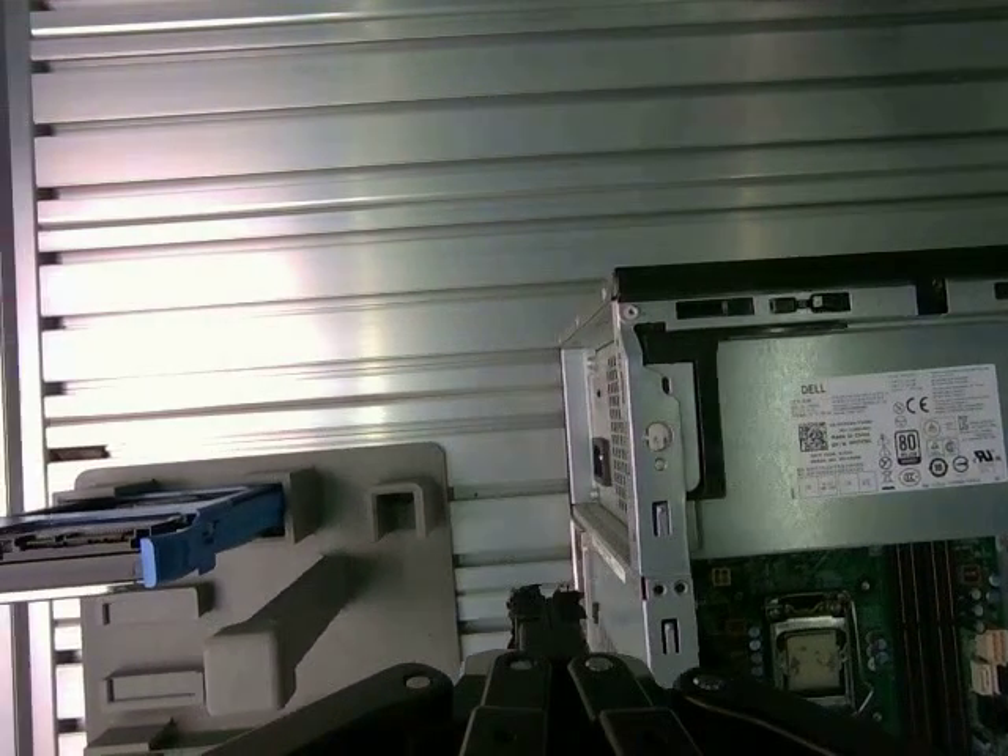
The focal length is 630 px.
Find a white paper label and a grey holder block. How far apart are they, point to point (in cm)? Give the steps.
White paper label: at (919, 429), depth ~ 21.9 cm
Grey holder block: at (254, 657), depth ~ 22.4 cm
Gap across the image ~ 25.2 cm
Depth gap = 22.4 - 21.9 = 0.5 cm
Total distance = sqrt(gap across the image**2 + depth gap**2) = sqrt(25.2**2 + 0.5**2) = 25.2 cm
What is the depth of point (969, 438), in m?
0.22
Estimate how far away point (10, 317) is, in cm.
37.2
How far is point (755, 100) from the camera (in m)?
0.39
